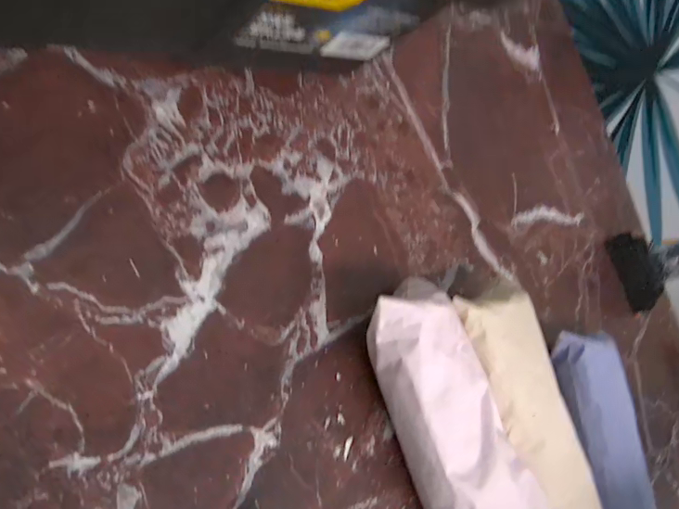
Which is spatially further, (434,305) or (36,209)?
(434,305)

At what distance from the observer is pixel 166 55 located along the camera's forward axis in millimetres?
319

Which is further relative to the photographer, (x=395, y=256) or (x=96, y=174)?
(x=395, y=256)

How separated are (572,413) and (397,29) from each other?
287 mm

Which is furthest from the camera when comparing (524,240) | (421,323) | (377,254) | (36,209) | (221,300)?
(524,240)

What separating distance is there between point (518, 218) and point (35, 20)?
38.8 centimetres

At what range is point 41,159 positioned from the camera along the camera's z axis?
0.26 meters

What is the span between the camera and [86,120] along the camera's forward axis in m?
0.28

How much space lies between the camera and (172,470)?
0.859ft

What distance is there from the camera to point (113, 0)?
24.8cm

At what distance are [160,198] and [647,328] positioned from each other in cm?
52.1

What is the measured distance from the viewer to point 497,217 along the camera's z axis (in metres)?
0.50

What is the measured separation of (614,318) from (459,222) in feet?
0.73

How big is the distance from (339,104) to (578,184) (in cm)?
30.7

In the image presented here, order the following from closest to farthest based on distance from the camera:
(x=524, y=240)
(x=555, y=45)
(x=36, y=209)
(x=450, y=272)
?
1. (x=36, y=209)
2. (x=450, y=272)
3. (x=524, y=240)
4. (x=555, y=45)

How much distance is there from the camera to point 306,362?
0.33 m

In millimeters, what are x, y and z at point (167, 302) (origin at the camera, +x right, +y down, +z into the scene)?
(-80, 21, 284)

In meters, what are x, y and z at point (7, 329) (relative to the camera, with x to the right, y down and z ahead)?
(-0.130, 0.028, 0.233)

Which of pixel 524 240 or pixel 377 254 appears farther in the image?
pixel 524 240

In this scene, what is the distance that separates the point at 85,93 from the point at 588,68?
62.0 cm

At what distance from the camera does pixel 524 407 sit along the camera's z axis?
0.38 meters

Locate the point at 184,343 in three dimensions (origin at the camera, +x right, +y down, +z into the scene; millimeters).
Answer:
(-73, 39, 283)

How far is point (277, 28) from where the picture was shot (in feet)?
1.04
